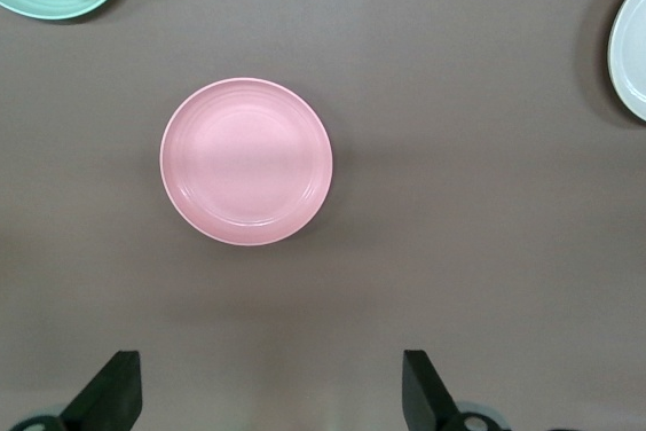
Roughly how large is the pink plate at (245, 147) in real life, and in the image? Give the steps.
True size ≈ 19.8 cm
Edges: (160, 161), (331, 161)
Size in pixels = 331 − 160 = 171 px
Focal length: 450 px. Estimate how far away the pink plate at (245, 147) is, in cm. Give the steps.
Distance = focal length × true size / size in pixels = 450 × 19.8 / 171 = 52.1 cm
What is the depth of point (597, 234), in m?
0.572
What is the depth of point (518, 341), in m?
0.616
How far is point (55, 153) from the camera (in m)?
0.529
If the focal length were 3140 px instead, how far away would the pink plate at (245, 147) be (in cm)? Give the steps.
Distance = focal length × true size / size in pixels = 3140 × 19.8 / 171 = 363.6 cm
